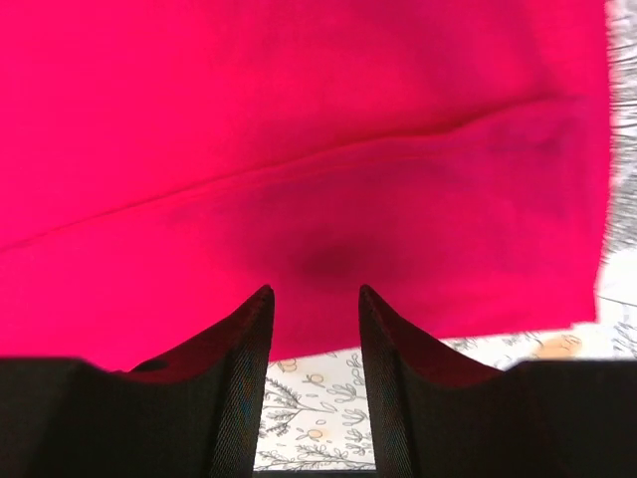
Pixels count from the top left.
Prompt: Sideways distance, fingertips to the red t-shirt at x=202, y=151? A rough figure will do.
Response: I'd say 4 cm to the left.

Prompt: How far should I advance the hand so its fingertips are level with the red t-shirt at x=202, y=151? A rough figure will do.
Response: About 3 cm.

